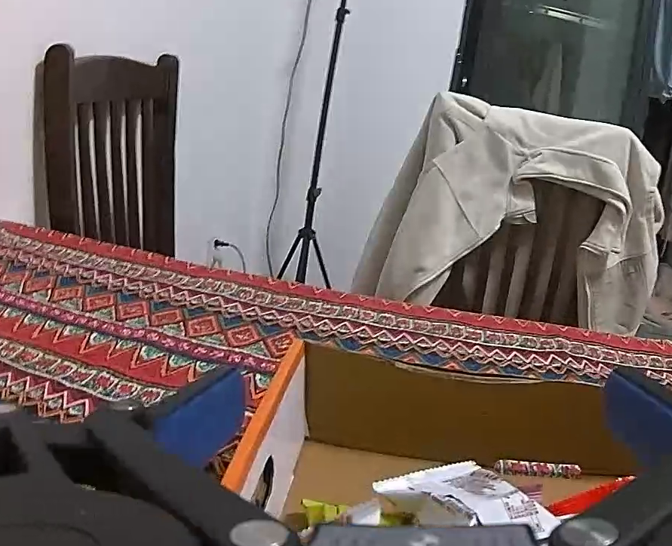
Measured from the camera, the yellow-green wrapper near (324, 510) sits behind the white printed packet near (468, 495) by 0.041 metres.
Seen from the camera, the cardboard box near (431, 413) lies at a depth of 0.327 metres.
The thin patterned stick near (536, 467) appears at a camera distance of 0.326 metres.
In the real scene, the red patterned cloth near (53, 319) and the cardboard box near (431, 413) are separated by 0.320 metres, point to point.
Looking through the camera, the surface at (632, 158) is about 0.984 metres away.
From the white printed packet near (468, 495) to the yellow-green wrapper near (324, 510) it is 0.081 metres.
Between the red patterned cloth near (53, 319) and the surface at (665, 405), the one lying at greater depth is the red patterned cloth near (53, 319).
